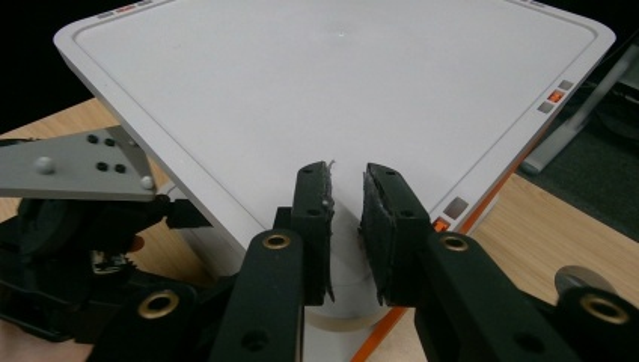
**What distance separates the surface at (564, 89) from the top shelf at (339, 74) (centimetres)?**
I'd say 12.6 centimetres.

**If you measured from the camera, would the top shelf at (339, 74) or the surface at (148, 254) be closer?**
That's the top shelf at (339, 74).

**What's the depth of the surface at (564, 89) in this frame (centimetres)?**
That's 18.1 centimetres.

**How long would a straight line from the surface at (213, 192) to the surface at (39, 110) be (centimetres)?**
That's roughly 79.7 centimetres.

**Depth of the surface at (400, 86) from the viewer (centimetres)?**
It's roughly 19.1 centimetres from the lens.

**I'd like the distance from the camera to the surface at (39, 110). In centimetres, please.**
It's roughly 69.0 centimetres from the lens.

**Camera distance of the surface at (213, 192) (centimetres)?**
Estimated at 13.3 centimetres.

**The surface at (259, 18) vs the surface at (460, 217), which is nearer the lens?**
It's the surface at (460, 217).

